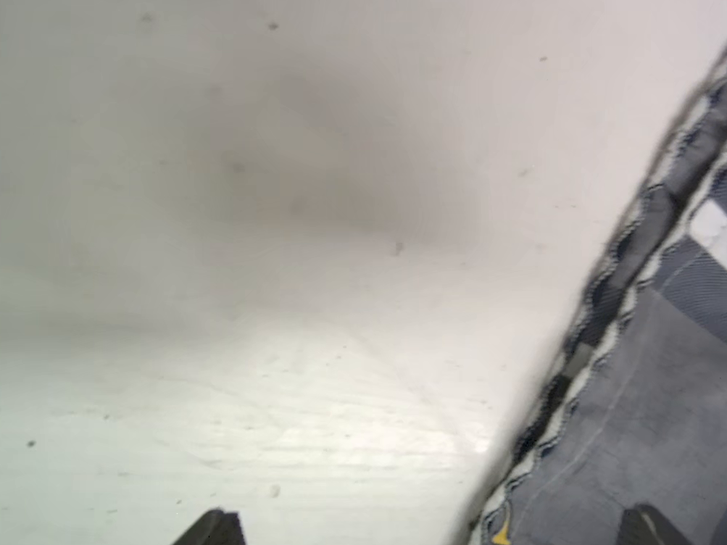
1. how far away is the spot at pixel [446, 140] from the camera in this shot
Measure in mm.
Approx. 140 mm
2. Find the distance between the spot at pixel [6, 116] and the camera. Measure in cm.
Approx. 12.2 cm
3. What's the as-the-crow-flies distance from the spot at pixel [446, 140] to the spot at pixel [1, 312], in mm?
Approx. 119 mm
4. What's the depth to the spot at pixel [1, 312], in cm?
Approx. 13.1 cm
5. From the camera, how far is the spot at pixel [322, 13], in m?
Approx. 0.128 m
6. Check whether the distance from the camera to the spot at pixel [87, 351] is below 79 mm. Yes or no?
No
